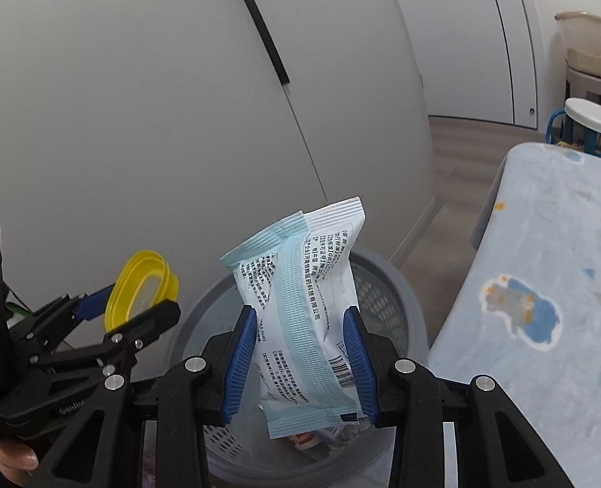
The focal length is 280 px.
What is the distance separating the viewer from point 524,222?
24.2 cm

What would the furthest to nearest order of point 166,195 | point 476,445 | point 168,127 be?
1. point 166,195
2. point 168,127
3. point 476,445

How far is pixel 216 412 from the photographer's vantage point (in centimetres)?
6.2

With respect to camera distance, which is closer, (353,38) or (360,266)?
(360,266)

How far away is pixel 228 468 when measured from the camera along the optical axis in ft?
0.506

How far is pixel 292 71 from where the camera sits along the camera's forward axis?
1.322ft

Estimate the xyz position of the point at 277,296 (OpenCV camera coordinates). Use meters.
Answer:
(-0.010, 0.023, 0.120)

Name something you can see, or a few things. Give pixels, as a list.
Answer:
- blue patterned bedspread (569,302)

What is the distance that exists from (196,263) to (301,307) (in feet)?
1.049

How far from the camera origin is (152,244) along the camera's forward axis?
0.341 m

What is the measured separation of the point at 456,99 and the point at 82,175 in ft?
6.135

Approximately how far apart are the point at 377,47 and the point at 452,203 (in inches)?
26.61

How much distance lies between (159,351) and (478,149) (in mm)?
1539

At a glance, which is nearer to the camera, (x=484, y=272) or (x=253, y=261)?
(x=253, y=261)

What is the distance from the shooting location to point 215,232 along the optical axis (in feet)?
1.324

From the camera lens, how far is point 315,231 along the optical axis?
12.8 cm

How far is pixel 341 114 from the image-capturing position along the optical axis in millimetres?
505

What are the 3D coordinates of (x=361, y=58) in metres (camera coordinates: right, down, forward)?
(0.134, -0.405, 0.496)
